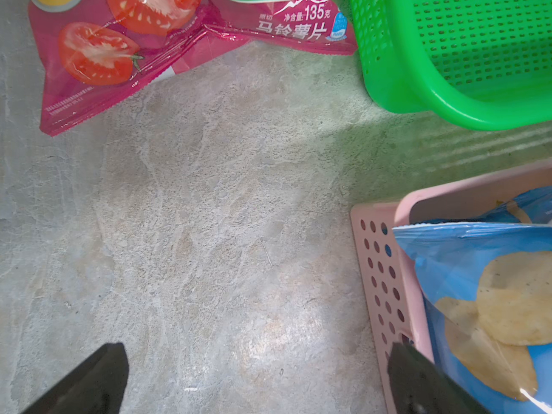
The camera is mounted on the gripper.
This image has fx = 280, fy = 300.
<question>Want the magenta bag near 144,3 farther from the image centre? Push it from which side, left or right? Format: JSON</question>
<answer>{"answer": "right"}</answer>
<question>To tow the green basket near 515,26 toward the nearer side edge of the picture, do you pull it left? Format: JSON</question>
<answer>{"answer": "no"}</answer>
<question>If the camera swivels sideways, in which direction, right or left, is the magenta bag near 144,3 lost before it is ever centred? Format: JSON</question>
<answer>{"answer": "right"}</answer>
